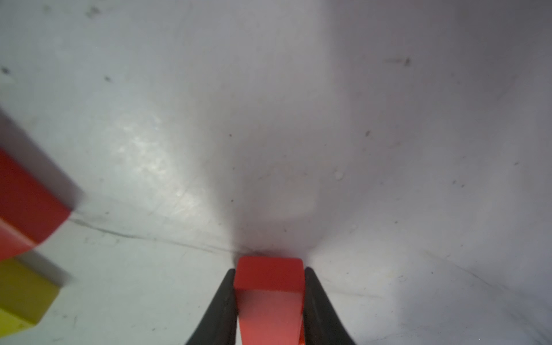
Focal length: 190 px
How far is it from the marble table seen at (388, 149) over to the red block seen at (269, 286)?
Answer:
7.3 cm.
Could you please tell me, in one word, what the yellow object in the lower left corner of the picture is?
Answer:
Block
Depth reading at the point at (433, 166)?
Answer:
8.8 cm.
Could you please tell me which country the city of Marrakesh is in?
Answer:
Morocco
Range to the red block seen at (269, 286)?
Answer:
8.1 cm.
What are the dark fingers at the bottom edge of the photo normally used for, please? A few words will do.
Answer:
Gripping and holding objects
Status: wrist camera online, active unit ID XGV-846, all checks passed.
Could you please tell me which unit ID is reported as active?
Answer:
XGV-846
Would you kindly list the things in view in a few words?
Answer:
Red and yellow blocks, gripper, speckled pale surface
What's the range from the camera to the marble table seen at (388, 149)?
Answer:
7.9 cm.
